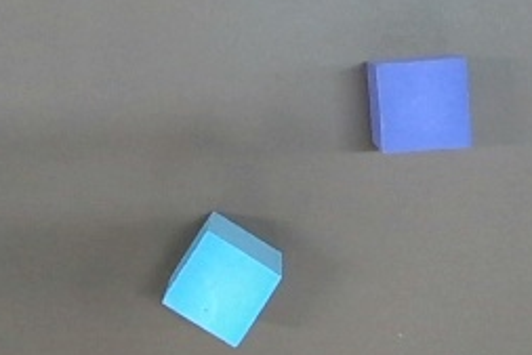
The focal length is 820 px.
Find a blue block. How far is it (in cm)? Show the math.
Location: (228, 274)
Edges: (196, 325), (252, 236)
Size in the image = sqrt((252 - 196)**2 + (325 - 236)**2) = 105 px
Actual size ~ 7.1 cm
Distance from the camera = focal length * actual size / size in the image = 820 * 7.1 / 105 = 55.4 cm
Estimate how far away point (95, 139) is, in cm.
59.8
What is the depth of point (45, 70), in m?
0.595
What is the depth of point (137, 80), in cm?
59.5
